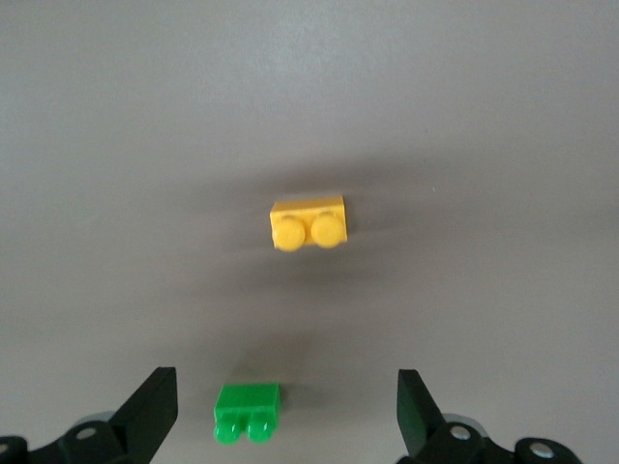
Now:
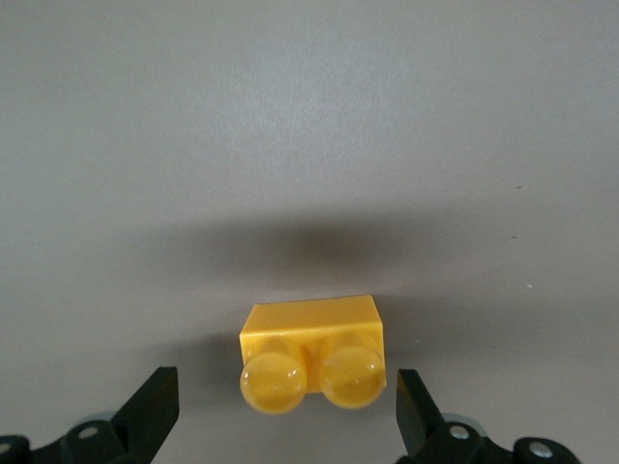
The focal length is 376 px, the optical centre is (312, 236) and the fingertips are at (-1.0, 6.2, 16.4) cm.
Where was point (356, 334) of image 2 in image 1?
[331, 212]
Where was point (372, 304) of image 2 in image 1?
[341, 198]
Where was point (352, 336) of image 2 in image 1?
[329, 212]
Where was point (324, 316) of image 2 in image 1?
[314, 204]
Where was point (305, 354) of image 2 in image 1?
[303, 224]
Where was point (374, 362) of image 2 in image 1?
[340, 225]
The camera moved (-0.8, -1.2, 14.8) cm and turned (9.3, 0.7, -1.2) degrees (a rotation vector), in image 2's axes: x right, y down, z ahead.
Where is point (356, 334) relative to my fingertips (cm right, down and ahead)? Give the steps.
Same point in image 1: (331, 212)
Lens distortion: small
With the camera's turn undone = (331, 212) rotated by (-9.3, -0.7, 1.2) degrees = (326, 274)
Shift in y = 274 − 334 = -60 px
Pixels from centre = 274 − 236 = 38 px
Depth = (focal length × move down − pixels from centre × move ahead) / shift = (376 × (-1.2) − 38 × 14.8) / (-60) = (-451.2 − 562.4) / (-60) = -1013.6 / (-60) = 16.9 cm
Right of the camera = (x − centre x) × depth / focal length = (356 − 312) × 16.9 / 376 = 2.0 cm
Down from the camera = (y − centre y) × depth / focal length = (334 − 236) × 16.9 / 376 = 4.4 cm
Offset = (right, down, depth) − fingertips = (2.0, 4.4, 16.9) − (-1.0, 6.2, 16.4) = (3.0, -1.8, 0.5) cm
Is that point where the fingertips would close? maybe
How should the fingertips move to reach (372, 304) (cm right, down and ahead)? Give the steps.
Same point in image 1: (341, 198)
Lens distortion: small
With the camera's turn undone = (341, 198) rotated by (-9.3, -0.7, 1.2) degrees = (336, 260)
Shift in y = 260 − 304 = -44 px
Pixels from centre = 260 − 236 = 24 px
Depth = (focal length × move down − pixels from centre × move ahead) / shift = (376 × (-1.2) − 24 × 14.8) / (-44) = (-451.2 − 355.2) / (-44) = -806.4 / (-44) = 18.3 cm
Right of the camera = (x − centre x) × depth / focal length = (372 − 312) × 18.3 / 376 = 2.9 cm
Down from the camera = (y − centre y) × depth / focal length = (304 − 236) × 18.3 / 376 = 3.3 cm
Offset = (right, down, depth) − fingertips = (2.9, 3.3, 18.3) − (-1.0, 6.2, 16.4) = (3.9, -2.9, 1.9) cm
Is that point where the fingertips would close? no
